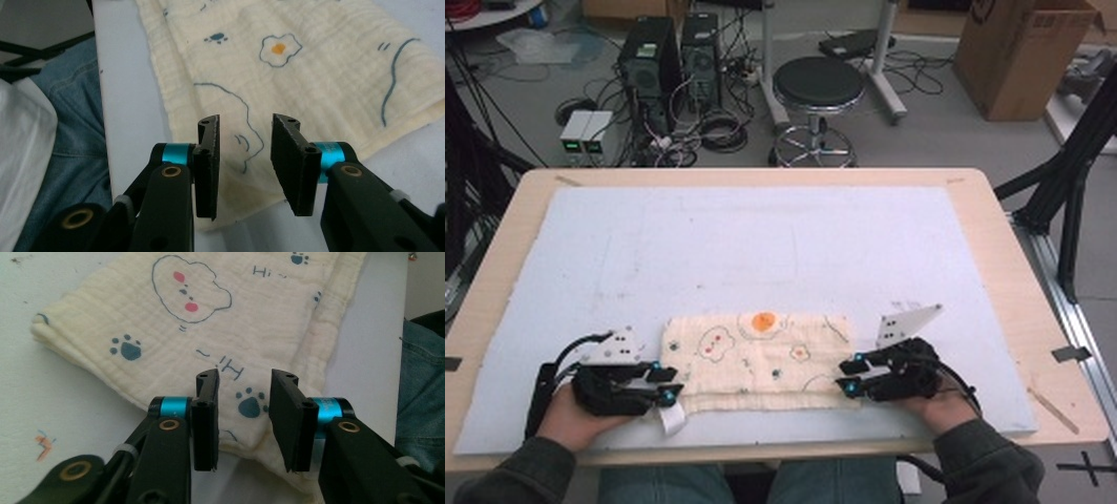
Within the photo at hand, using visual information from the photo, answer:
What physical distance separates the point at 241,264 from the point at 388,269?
151 millimetres

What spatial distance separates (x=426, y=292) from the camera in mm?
1221

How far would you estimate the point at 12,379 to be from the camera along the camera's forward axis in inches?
4.37

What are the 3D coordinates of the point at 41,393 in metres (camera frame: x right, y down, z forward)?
(-0.088, 0.007, 0.109)

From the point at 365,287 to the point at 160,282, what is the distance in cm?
17.2

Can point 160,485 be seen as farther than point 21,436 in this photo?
No

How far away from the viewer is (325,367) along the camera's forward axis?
5.62 inches

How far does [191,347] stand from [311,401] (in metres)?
0.070

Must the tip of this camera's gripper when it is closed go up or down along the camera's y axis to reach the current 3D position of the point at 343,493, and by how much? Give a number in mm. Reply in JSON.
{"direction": "down", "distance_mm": 24}

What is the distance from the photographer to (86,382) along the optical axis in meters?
0.114

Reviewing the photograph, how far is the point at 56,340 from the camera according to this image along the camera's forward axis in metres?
0.098

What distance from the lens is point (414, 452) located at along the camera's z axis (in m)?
0.215

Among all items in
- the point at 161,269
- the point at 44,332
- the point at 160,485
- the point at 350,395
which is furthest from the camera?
the point at 161,269

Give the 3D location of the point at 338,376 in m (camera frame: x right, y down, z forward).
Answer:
(0.072, -0.001, 0.141)

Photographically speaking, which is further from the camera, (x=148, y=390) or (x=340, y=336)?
(x=340, y=336)

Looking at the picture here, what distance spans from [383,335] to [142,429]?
0.179 metres

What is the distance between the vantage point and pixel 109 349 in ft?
0.335

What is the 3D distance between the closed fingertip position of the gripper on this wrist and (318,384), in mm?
52

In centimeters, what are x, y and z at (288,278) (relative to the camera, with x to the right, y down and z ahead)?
(5.2, -7.8, 17.7)

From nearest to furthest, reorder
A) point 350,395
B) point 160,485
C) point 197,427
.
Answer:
point 160,485 < point 197,427 < point 350,395

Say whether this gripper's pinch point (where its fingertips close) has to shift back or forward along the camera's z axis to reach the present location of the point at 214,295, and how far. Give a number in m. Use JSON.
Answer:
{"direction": "forward", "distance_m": 0.043}

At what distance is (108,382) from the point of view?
10.4 cm

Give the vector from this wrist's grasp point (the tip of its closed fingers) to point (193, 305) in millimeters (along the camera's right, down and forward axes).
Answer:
(-28, -54, 31)

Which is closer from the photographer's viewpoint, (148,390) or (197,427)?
(197,427)

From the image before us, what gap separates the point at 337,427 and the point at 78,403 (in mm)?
112

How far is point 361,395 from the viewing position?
5.35 inches

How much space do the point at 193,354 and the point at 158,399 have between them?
0.042 meters
